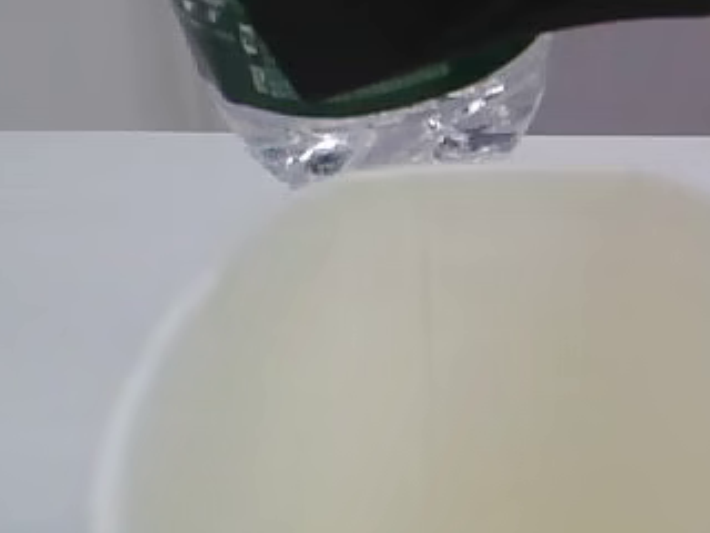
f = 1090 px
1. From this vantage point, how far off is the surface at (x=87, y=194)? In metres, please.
Roughly 0.491 metres.
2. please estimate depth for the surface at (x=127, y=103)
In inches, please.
Roughly 42.9 inches.
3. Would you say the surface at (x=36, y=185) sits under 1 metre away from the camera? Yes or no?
Yes.
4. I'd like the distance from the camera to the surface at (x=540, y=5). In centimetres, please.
Roughly 17.2 centimetres.
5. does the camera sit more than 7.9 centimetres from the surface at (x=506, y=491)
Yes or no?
Yes.
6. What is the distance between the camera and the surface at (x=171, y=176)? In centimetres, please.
Roughly 50.6 centimetres.
